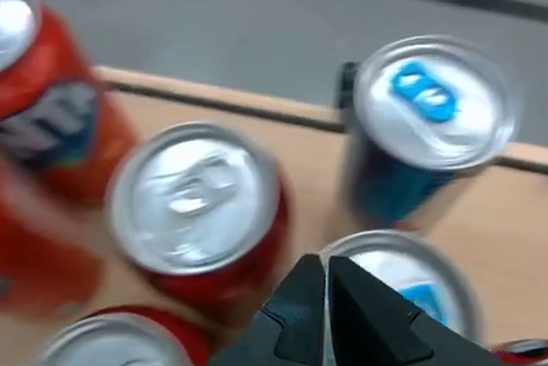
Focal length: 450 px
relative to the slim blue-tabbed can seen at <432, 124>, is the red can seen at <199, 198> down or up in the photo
down
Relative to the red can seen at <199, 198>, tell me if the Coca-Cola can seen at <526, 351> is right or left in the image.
right
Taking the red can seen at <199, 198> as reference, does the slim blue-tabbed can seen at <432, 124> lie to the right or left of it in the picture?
right
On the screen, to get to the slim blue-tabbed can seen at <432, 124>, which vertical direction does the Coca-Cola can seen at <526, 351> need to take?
up
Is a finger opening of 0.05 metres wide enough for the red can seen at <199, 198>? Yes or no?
no
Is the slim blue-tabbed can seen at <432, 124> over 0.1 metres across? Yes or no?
no
